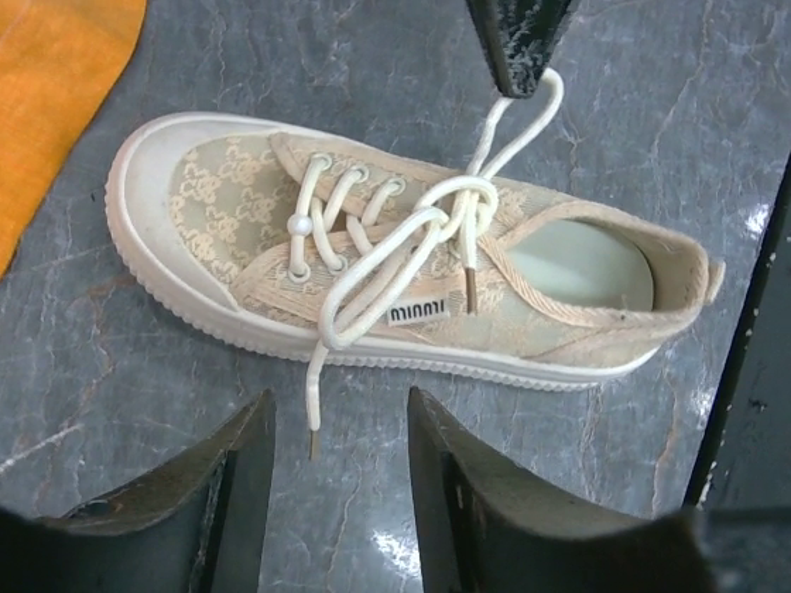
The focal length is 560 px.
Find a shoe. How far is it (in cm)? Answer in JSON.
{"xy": [312, 247], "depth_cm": 21.8}
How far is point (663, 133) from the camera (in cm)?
29.7
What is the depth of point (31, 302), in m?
0.26
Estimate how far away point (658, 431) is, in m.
0.28
